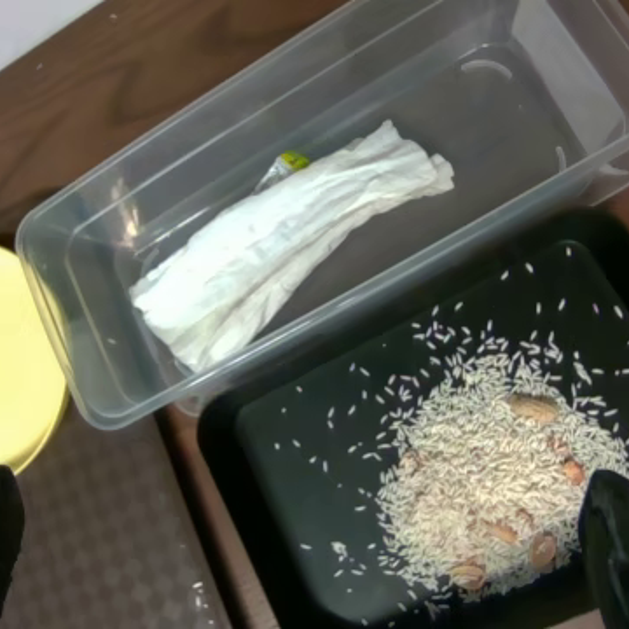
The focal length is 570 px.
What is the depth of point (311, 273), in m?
0.36
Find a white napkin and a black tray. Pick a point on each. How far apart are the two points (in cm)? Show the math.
White napkin: pixel (212, 296), depth ≈ 35.0 cm
Black tray: pixel (292, 500), depth ≈ 36.5 cm
Difference in the image plane ≈ 14.0 cm
Depth difference = 36.5 − 35.0 = 1.5 cm
Total distance = √(difference in the image plane² + depth difference²) = √(14.0² + 1.5²) = 14.1 cm
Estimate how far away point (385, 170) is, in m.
0.34
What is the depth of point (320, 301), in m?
0.36
